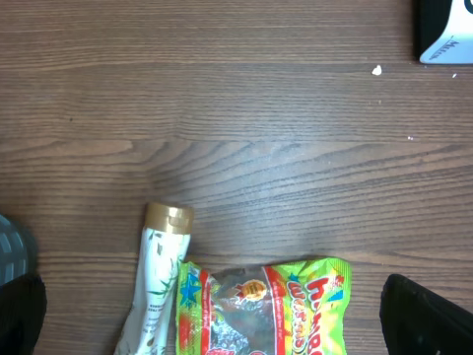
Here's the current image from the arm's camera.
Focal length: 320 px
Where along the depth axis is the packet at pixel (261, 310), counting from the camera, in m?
0.305 m.
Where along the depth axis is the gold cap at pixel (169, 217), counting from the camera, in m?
0.303 m.
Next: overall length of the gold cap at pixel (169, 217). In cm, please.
4.5 cm.
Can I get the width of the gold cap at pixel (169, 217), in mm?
27 mm.
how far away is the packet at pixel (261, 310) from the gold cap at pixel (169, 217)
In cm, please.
12.5 cm.
